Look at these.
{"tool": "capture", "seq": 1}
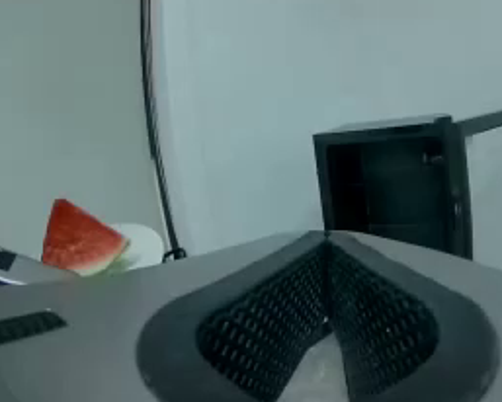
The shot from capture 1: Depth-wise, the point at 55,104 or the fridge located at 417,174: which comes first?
The fridge located at 417,174
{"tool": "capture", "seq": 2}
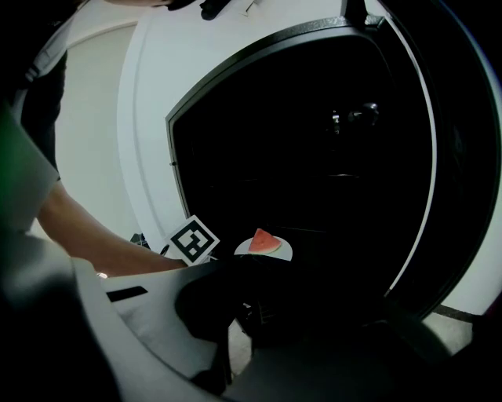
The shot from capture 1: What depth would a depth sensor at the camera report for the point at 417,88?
120.4 cm
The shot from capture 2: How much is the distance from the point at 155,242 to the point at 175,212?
21.0 cm
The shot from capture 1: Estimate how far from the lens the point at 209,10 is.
101.6 cm
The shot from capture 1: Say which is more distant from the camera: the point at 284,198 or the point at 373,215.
The point at 284,198
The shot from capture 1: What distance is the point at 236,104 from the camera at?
113.1 cm
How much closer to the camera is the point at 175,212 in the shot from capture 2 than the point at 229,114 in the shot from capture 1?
54.0 cm
